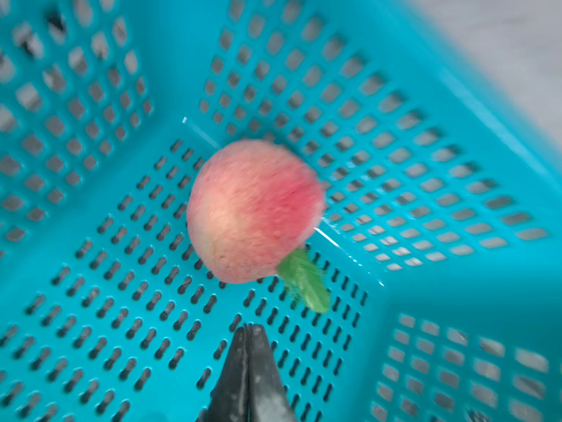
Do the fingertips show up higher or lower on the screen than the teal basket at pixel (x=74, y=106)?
The fingertips are lower in the image.

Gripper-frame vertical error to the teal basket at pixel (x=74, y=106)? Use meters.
The gripper should go 0.08 metres up.

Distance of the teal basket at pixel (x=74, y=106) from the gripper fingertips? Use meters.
Around 0.11 metres, I'd say.

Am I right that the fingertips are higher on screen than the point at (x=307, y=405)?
Yes.

